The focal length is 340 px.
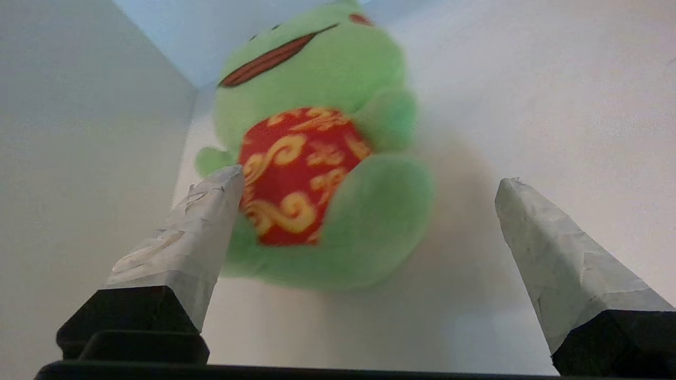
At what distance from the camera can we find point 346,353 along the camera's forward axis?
0.155m

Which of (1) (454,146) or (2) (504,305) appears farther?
(1) (454,146)

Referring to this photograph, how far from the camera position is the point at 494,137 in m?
0.180

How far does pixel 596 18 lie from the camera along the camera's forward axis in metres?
0.188

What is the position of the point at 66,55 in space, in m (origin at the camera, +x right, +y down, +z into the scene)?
(-0.181, -0.093, 0.225)

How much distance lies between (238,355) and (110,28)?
25.8 cm

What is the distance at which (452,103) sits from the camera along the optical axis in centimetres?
20.4

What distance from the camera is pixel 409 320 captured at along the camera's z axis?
5.96 inches

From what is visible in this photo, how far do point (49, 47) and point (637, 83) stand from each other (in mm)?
333

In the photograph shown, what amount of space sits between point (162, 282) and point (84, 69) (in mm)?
231

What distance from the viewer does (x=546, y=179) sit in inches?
6.15

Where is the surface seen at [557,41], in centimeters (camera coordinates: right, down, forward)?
(12.4, -8.8, 19.2)

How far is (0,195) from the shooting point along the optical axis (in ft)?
0.598

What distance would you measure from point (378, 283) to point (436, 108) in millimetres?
112

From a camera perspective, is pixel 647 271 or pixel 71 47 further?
pixel 71 47

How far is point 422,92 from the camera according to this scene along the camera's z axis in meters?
0.221
